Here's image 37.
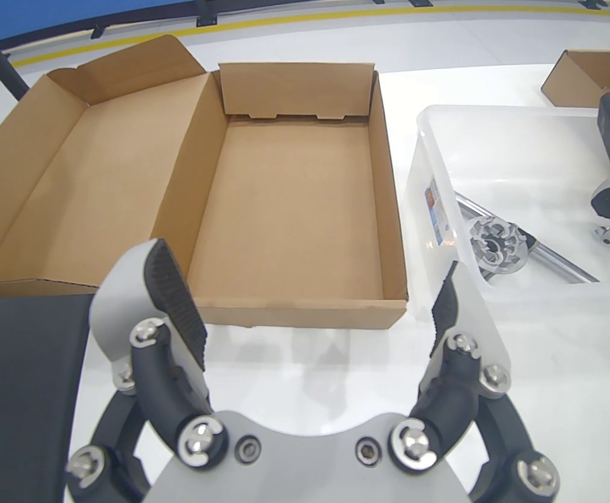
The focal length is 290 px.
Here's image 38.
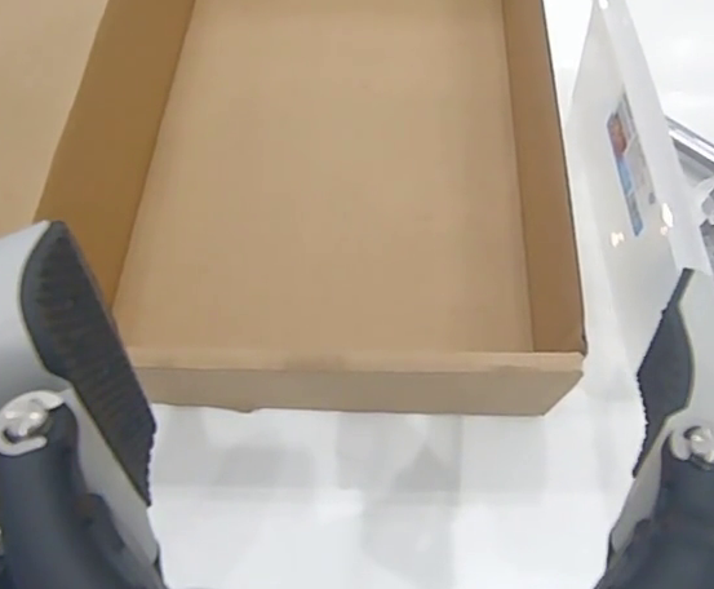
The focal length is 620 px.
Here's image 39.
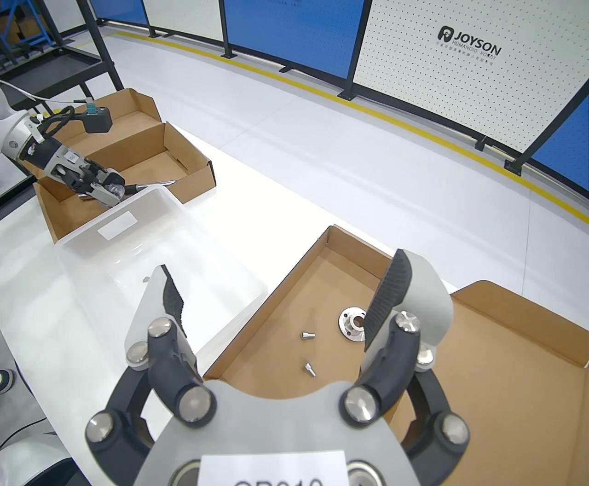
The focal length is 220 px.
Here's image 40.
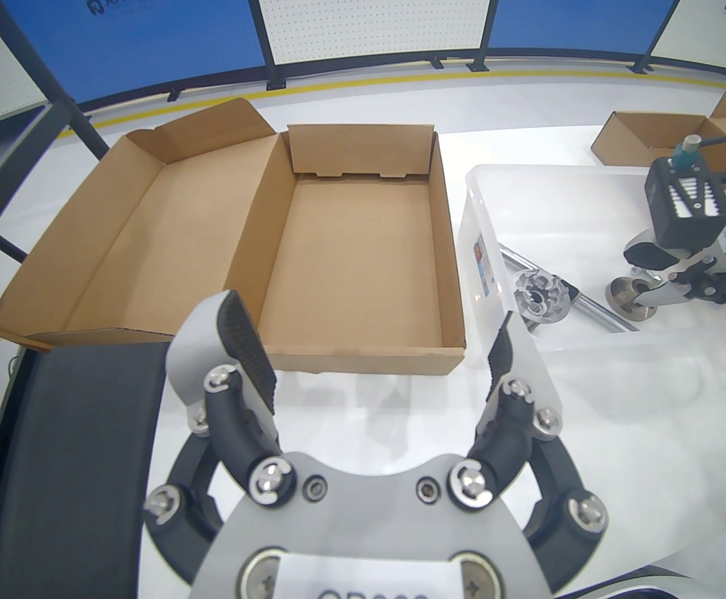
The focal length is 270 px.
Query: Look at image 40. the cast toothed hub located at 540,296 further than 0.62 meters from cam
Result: no
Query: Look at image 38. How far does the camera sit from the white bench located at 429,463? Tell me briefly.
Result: Roughly 0.272 meters from the viewpoint.
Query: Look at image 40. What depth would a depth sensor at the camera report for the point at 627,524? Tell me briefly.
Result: It's 0.200 meters away.
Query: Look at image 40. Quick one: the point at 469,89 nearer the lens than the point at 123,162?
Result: no
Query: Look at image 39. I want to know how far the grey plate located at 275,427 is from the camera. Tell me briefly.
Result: I'd estimate 0.052 meters.
